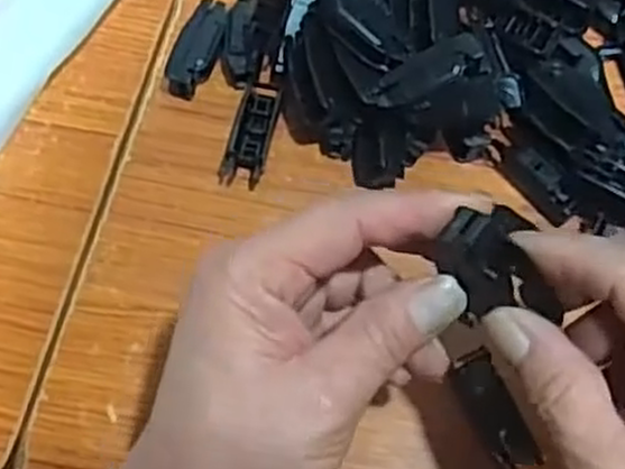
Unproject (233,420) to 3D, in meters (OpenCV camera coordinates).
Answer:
(-0.022, 0.053, 0.250)

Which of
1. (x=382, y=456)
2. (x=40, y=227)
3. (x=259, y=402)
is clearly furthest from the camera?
(x=40, y=227)

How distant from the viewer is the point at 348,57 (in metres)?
0.37

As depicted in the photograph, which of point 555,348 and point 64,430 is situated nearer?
point 555,348

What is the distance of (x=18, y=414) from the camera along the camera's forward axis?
1.144ft

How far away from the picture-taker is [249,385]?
0.25 meters

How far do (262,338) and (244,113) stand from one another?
15.5 cm

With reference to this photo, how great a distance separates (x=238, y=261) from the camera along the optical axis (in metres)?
0.26

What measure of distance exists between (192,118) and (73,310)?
103 mm

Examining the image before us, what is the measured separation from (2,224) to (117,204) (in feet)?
0.16

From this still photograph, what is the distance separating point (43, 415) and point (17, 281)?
6.0 centimetres

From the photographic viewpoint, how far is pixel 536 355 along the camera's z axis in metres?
0.26

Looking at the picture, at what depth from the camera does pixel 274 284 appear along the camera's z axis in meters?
0.26

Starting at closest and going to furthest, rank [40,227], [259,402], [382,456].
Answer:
[259,402] < [382,456] < [40,227]

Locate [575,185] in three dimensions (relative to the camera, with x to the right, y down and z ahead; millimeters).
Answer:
(114, -21, 372)

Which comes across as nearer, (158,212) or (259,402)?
(259,402)

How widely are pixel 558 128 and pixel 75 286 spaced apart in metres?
0.21

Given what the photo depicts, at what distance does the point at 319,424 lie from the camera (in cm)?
25.6

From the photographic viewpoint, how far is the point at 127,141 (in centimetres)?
39.6

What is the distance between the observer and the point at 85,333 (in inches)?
14.21

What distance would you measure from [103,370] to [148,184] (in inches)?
3.32

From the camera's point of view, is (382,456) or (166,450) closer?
(166,450)

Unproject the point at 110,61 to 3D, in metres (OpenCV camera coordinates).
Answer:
(-0.098, -0.084, 0.415)
